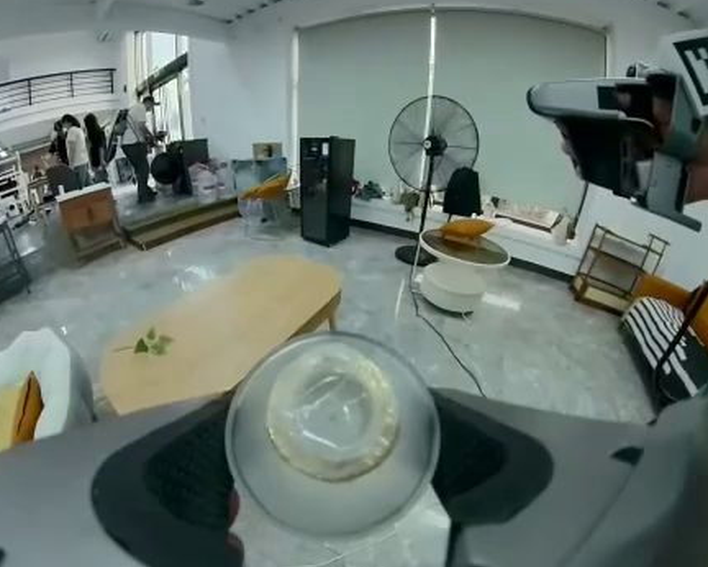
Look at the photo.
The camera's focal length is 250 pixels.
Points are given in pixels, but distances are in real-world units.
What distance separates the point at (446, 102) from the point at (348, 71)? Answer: The distance is about 1.64 metres.
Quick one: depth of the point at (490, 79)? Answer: Roughly 1.98 metres from the viewpoint.
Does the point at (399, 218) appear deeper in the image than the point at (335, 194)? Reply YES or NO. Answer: YES
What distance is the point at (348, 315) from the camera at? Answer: About 1.70 metres.
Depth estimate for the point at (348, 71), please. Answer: Maybe 2.48 metres.
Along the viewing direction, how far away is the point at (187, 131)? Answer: 4.25 metres, roughly.
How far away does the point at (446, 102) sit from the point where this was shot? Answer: Somewhere near 1.69 metres.
